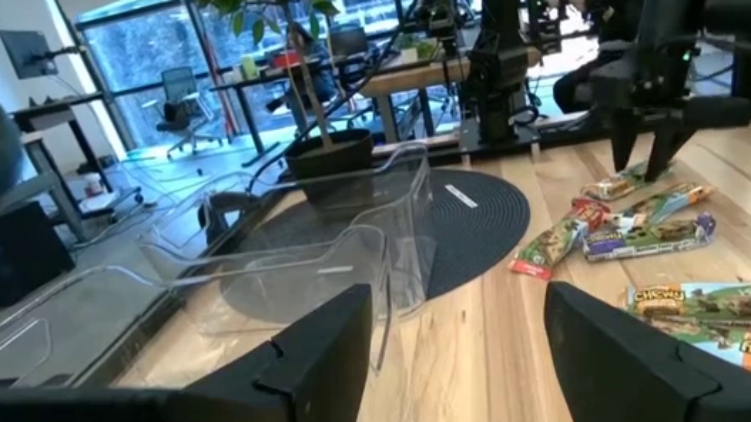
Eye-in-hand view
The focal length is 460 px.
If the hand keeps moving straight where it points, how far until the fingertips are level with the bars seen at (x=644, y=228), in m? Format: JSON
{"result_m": 0.302}
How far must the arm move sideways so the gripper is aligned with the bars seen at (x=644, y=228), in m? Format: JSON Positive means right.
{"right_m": 0.197}
